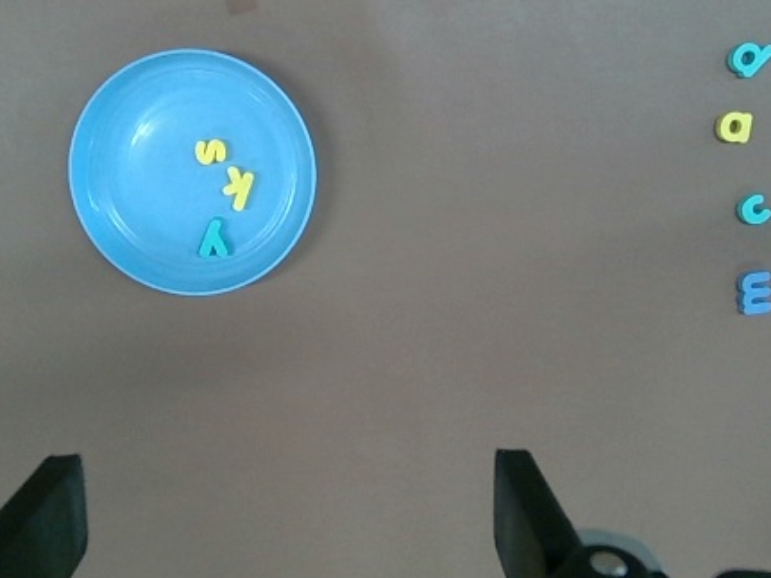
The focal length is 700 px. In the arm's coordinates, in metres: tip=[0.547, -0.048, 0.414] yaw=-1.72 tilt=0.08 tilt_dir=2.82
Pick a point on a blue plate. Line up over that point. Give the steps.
Blue plate: pixel (149, 172)
Where the gripper would land: (331, 191)
Offset right in the image: about -0.150 m
Offset up in the image: about 0.019 m
Image right, in the arm's axes = (cos(yaw), sin(yaw)) = (cos(-1.72), sin(-1.72)) = (-0.149, -0.989)
Image up, in the arm's axes = (-sin(yaw), cos(yaw)) = (0.989, -0.149)
Move = offset right * image right + offset up * image up = -0.150 * (-0.149, -0.989) + 0.019 * (0.989, -0.149) = (0.041, 0.146) m
Target = tip + move = (0.547, -0.048) + (0.041, 0.146) = (0.588, 0.098) m
Distance to move = sqrt(0.041^2 + 0.146^2) = 0.152 m
Lined up before the move (within 0.02 m)? 0.152 >= 0.02, so no
